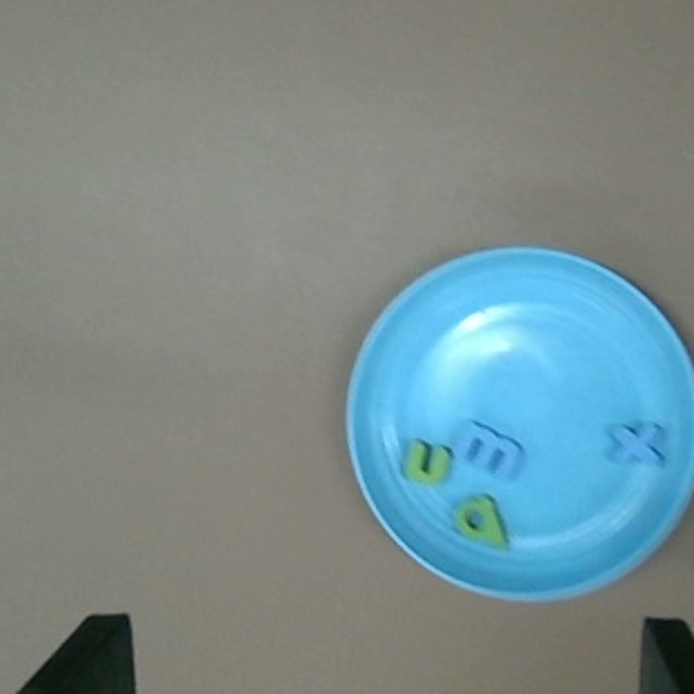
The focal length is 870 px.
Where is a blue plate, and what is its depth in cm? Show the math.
Location: (526, 421)
Edge pixels: (526, 250), (526, 599)
Apparent size = 599 - 250 = 349 px
Actual size ≈ 19.9 cm
Depth = focal length × actual size / apparent size = 870 × 19.9 / 349 = 49.6 cm
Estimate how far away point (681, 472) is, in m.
0.480
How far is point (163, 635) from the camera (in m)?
0.554
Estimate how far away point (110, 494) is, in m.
0.556
